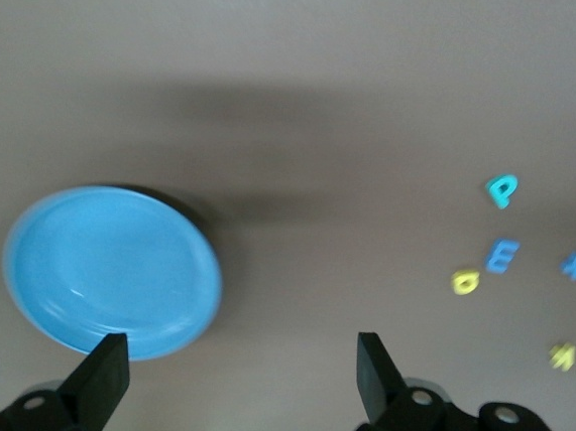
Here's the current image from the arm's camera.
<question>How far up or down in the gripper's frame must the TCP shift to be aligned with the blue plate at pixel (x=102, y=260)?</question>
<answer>It's 0.024 metres down.</answer>
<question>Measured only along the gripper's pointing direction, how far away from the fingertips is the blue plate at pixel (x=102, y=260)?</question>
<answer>0.224 metres.</answer>
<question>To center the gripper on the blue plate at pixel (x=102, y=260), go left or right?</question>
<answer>Easy: left.</answer>
